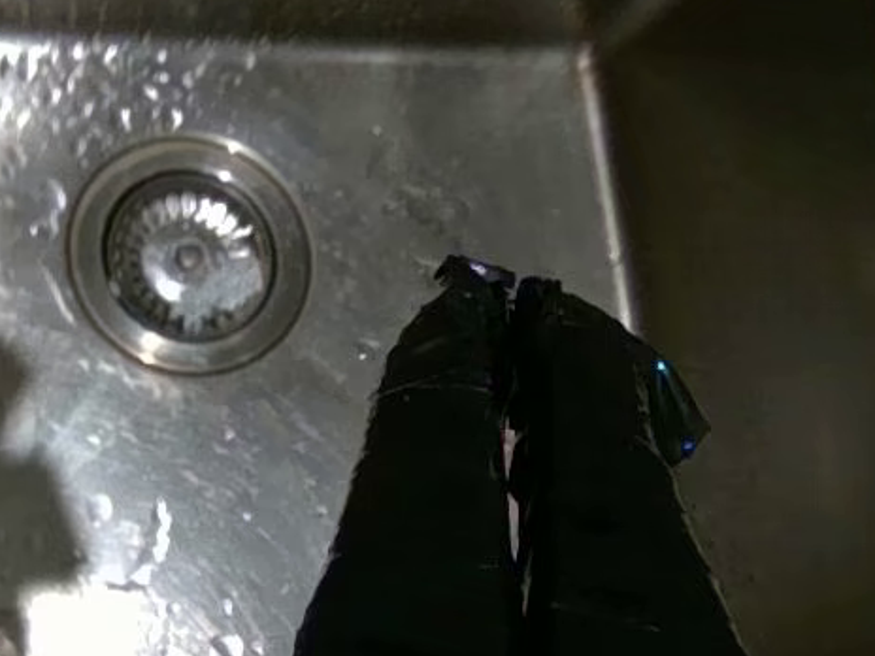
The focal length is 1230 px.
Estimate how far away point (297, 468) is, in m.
0.590
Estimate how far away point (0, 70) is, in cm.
55.4
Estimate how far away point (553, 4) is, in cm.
61.1
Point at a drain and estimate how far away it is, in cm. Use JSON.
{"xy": [191, 251], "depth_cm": 58.2}
